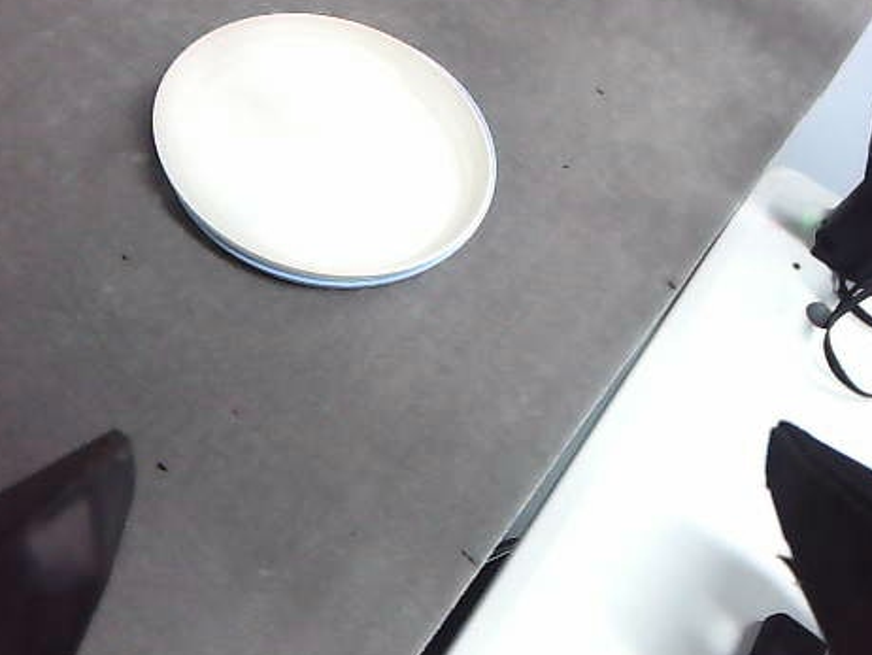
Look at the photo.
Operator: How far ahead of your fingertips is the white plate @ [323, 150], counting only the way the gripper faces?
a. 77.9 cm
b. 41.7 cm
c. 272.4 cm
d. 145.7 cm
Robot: b. 41.7 cm
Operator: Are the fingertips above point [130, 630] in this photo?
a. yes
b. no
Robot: a. yes
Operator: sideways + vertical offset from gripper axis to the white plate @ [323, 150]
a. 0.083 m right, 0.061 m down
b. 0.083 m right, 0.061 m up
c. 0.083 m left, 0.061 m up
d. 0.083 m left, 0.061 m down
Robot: d. 0.083 m left, 0.061 m down
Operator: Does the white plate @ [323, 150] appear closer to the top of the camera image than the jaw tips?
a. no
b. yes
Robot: b. yes
